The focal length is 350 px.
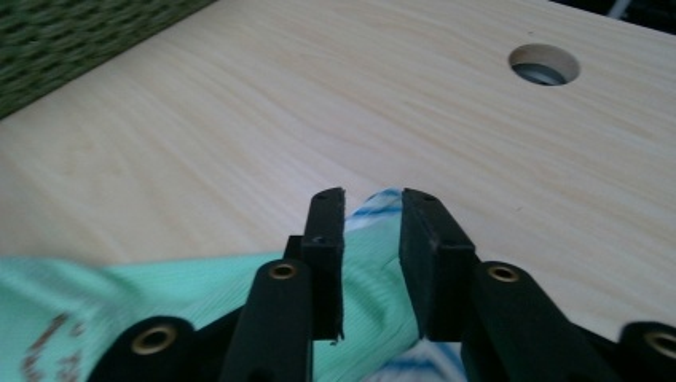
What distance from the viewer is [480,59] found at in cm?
26.3

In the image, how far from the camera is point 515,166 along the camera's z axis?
20.9 cm

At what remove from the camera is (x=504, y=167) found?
0.21 meters

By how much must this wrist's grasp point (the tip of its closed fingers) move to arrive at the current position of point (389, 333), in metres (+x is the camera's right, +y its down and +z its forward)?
(0.013, 0.054, 0.034)

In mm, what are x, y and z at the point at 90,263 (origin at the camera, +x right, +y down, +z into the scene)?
(-142, 42, 197)

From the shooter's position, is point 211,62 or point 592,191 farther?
point 211,62

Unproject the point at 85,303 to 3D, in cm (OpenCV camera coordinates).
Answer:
(-12.8, 5.7, 17.5)

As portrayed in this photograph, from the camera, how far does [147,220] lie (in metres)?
0.21

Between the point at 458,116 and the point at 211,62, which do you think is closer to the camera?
the point at 458,116

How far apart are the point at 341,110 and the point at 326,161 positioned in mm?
46

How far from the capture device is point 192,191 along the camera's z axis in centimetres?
21.8

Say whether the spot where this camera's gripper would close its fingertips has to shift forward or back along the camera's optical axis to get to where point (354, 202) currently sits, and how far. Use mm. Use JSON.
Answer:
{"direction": "forward", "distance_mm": 92}

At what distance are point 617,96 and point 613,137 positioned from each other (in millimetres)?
39

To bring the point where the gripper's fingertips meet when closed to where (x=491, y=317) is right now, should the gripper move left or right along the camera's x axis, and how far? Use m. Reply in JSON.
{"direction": "right", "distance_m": 0.018}

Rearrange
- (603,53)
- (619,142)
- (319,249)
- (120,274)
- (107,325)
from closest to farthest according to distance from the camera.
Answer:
(319,249) < (107,325) < (120,274) < (619,142) < (603,53)

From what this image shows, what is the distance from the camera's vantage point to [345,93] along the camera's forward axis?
10.04 inches

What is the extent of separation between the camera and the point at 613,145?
0.690 ft

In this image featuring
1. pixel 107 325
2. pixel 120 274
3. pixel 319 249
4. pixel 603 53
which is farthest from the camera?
pixel 603 53

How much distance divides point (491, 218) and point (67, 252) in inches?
9.66

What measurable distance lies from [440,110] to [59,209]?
0.26 meters

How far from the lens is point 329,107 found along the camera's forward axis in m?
0.25

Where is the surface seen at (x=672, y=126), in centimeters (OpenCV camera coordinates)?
(20.7, -4.0, 21.4)

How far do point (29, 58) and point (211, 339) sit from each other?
318 mm

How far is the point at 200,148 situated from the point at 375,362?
6.90 inches

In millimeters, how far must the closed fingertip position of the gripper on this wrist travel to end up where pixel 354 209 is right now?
90

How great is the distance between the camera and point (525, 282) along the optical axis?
66 mm

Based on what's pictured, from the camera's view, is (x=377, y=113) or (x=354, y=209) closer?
(x=354, y=209)
